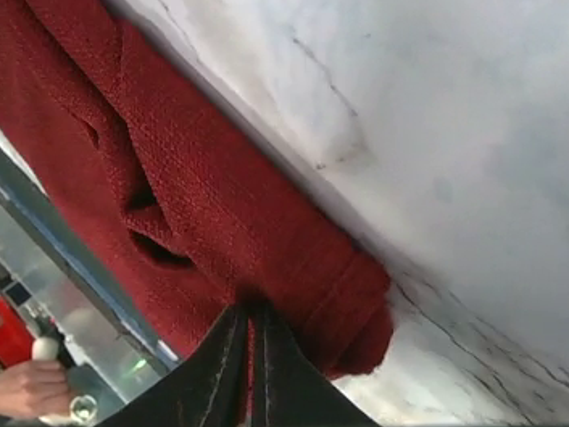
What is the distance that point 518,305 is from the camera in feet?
0.344

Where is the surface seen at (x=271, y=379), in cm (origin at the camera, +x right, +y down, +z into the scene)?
(-0.2, 2.6, 9.7)

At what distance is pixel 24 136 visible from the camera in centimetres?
18.2

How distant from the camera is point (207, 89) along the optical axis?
0.445 feet

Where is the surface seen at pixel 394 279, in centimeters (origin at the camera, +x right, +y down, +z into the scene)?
(2.2, 1.4, 12.9)

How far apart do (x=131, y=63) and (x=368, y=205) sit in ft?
0.194

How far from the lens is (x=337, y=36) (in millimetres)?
96

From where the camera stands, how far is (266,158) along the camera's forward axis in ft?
0.438

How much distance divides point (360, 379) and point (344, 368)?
42mm

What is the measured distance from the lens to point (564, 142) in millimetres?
78

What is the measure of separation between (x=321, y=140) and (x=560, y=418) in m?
0.068

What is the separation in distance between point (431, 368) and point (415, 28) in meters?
0.084

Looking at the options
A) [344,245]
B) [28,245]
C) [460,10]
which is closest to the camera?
[460,10]

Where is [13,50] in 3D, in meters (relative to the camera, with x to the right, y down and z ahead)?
(-0.069, -0.041, 0.161)

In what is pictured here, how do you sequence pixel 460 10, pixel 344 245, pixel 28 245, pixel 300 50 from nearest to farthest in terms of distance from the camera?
pixel 460 10, pixel 300 50, pixel 344 245, pixel 28 245

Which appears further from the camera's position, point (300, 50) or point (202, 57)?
point (202, 57)

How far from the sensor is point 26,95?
0.559 feet

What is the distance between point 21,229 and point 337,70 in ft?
1.539

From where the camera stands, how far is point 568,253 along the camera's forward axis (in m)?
0.089

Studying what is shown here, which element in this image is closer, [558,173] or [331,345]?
[558,173]

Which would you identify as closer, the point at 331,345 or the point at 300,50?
the point at 300,50

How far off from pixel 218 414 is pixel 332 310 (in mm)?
45

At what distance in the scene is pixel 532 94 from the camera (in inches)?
3.03
